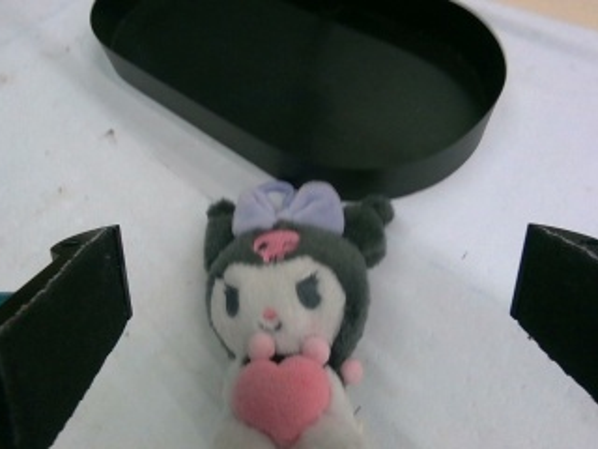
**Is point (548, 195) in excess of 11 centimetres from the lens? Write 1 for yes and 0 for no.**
1

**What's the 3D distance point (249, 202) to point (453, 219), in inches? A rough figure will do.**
around 4 inches

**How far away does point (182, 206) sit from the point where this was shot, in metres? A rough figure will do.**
around 0.23 metres

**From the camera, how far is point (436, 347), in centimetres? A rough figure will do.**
around 18 centimetres

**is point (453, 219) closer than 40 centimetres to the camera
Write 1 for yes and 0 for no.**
1

